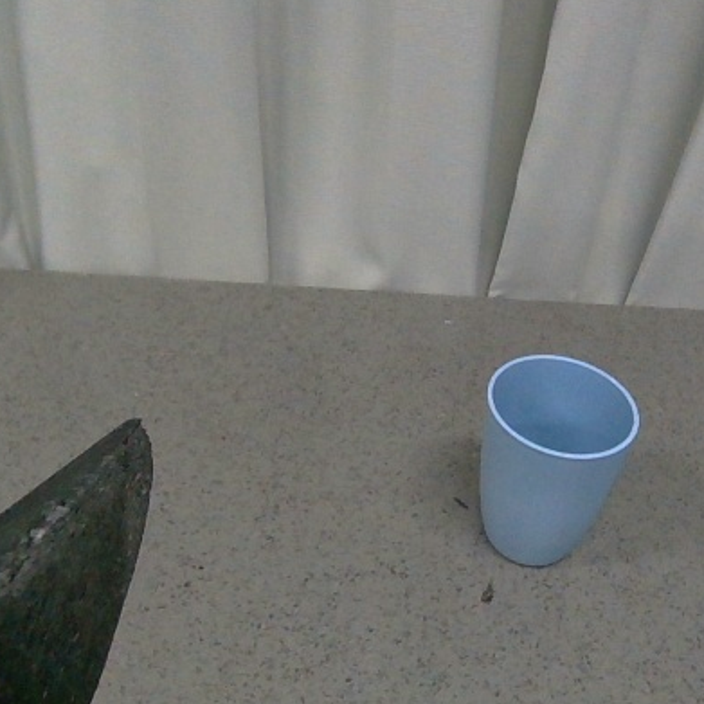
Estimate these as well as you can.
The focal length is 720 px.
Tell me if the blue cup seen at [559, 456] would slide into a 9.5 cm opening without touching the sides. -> Yes
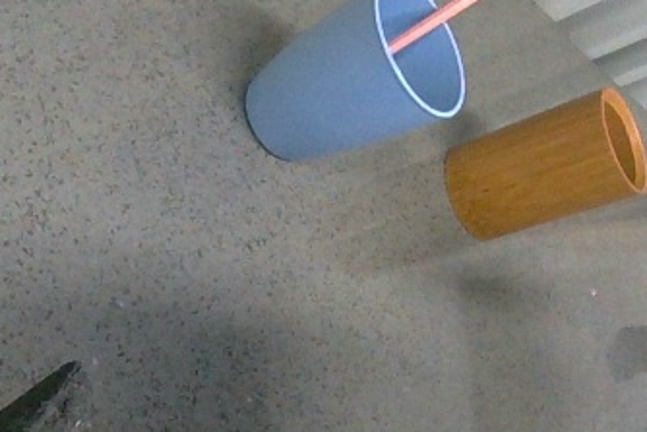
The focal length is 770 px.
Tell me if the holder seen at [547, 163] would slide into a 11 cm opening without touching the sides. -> Yes
